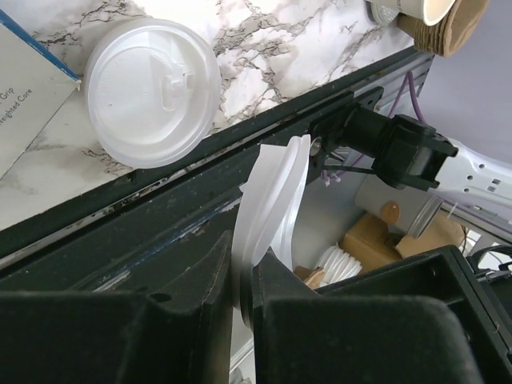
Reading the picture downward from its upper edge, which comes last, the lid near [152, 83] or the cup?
the lid
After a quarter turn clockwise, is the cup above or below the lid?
below
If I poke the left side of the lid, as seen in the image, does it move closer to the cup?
yes
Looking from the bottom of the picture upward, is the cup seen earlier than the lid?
no
